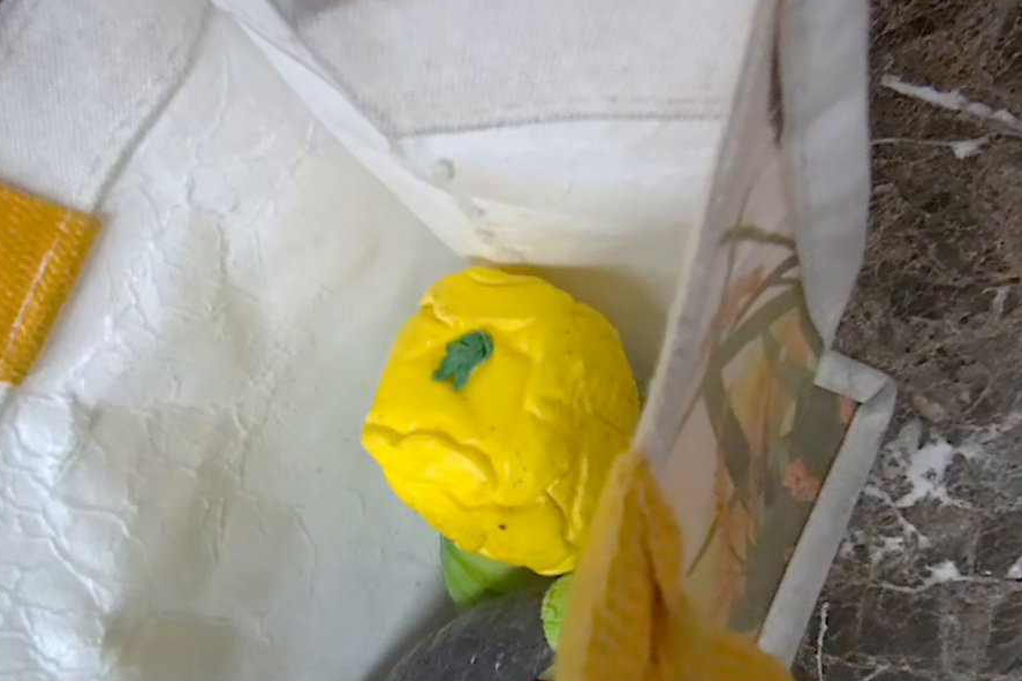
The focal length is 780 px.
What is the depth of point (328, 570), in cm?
24.3
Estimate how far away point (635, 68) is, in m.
0.114
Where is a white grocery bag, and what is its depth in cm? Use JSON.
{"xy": [129, 554], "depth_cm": 20.0}
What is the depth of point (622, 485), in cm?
9.0
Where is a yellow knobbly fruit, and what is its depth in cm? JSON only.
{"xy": [506, 410], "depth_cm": 16.6}
